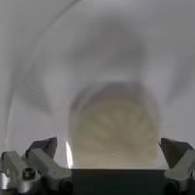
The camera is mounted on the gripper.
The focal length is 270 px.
how about the baozi located at (114, 127), is it farther than 20 inches from the camera
(Y/N)
N
By how much does the camera's distance to the spot at (101, 106) exceed its distance to the spot at (175, 183)? Write numbers in words.
four inches
How far into the scene is the spot at (107, 1), counting from the camera? Write numbers in words.
ten inches
Camera distance of the spot at (8, 139)? Write numbers in words.
ten inches
Report the depth value at the spot at (94, 52). Write numbers in words.
ten inches
Can you tell how far the spot at (116, 133) is from the camera? Write numbers in words.
eleven inches
How much distance separates the camera from the spot at (124, 86)? Write numbers in words.
ten inches
Estimate the real-world distance between the baozi located at (114, 127) and the spot at (107, 1). Write numbers in words.
five inches
